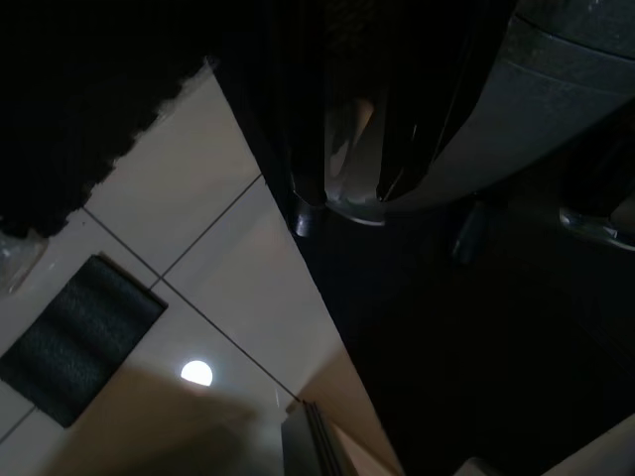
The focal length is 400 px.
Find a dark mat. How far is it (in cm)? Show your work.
Pixel: (79, 337)
Endpoints: (28, 400), (131, 276)
Size in pixels = √((131 − 28)² + (400 − 276)²) = 161 px
True size ≈ 22.9 cm
Distance from the camera = focal length × true size / size in pixels = 400 × 22.9 / 161 = 56.9 cm
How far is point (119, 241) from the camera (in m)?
0.604
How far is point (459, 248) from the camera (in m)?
0.661
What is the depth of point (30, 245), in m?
0.569
